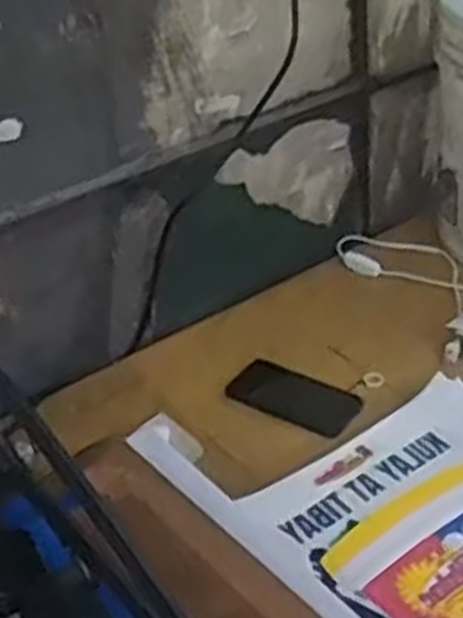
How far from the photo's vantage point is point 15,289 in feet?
4.011

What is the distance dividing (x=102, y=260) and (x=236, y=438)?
0.995 ft

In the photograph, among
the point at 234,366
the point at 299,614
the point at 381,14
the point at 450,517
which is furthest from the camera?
the point at 381,14

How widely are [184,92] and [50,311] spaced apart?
0.334m

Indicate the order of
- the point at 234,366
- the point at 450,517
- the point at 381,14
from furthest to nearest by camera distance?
the point at 381,14 > the point at 234,366 > the point at 450,517

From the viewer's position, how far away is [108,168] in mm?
1222

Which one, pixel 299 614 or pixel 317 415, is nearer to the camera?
pixel 299 614

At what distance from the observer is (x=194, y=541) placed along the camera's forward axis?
0.759 meters

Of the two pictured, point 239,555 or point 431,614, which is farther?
point 431,614

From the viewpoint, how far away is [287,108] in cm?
137.2

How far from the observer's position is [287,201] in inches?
57.40

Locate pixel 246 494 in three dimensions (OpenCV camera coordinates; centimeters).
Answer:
(1.8, 20.7, 109.3)

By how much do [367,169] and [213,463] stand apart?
620mm

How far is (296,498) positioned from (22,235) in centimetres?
46.2

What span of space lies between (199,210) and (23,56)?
1.161ft

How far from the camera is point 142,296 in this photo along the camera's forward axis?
1345 millimetres

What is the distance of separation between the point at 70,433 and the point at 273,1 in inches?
24.34

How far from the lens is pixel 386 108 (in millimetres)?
1507

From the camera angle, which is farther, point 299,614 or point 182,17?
point 182,17

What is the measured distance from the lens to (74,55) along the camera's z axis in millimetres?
1129

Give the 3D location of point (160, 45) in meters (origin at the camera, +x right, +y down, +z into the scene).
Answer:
(-0.088, -0.329, 1.201)

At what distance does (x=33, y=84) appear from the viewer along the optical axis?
1.115m

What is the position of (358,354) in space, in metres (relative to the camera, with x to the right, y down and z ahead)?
(0.169, 0.060, 1.274)
